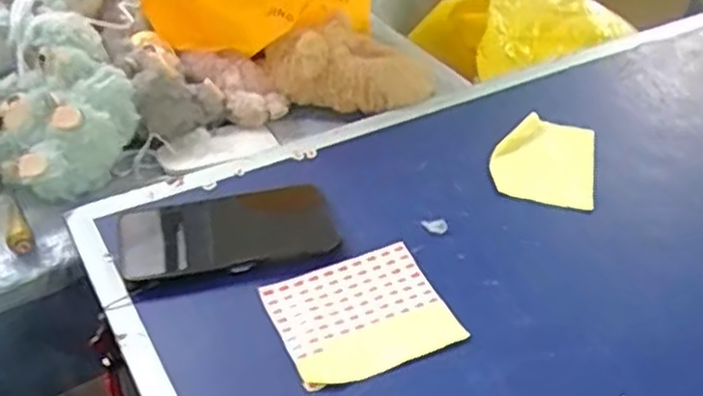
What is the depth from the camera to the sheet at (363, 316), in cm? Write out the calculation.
Edge pixels: (284, 347), (439, 294)
Real size across the line of sight ≈ 11.8 cm
Size in the image = √((439 - 284)² + (347 - 294)²) = 164 px
Focal length ≈ 730 px
Depth = focal length · real size / size in the image = 730 · 11.8 / 164 = 52.5 cm
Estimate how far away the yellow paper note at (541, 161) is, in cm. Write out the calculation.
Edge pixels: (488, 161), (594, 161)
Real size across the line of sight ≈ 9.8 cm
Size in the image = 594 - 488 = 106 px
Depth = focal length · real size / size in the image = 730 · 9.8 / 106 = 67.5 cm
